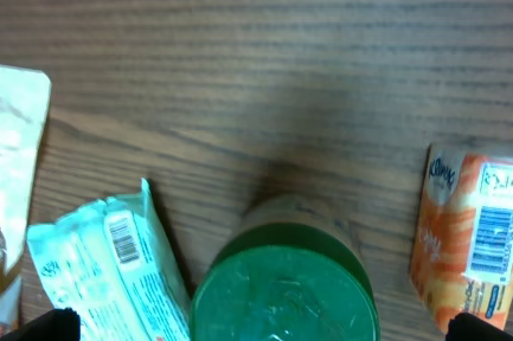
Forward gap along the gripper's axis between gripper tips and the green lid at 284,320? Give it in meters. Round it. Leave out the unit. 0.02
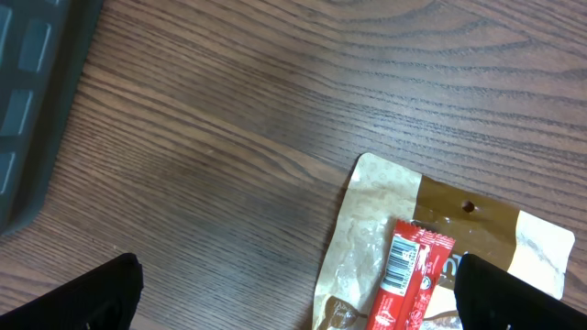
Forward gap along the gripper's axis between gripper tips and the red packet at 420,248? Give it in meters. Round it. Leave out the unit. 0.06
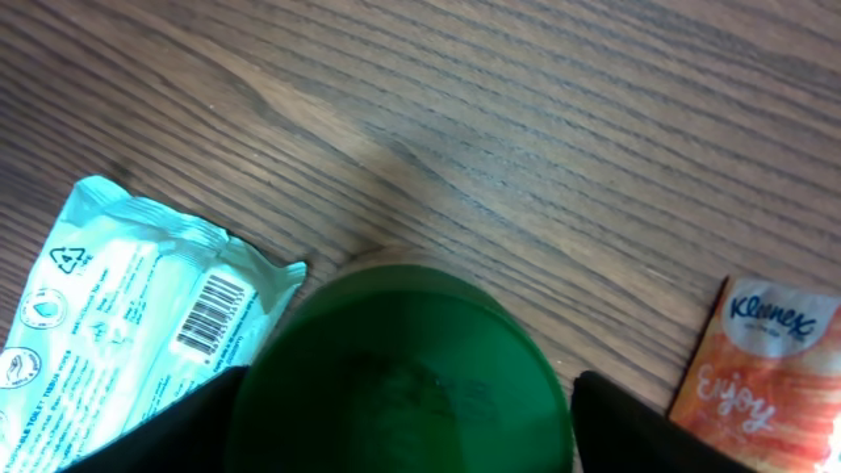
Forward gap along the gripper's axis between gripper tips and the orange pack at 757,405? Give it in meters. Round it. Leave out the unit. 0.03
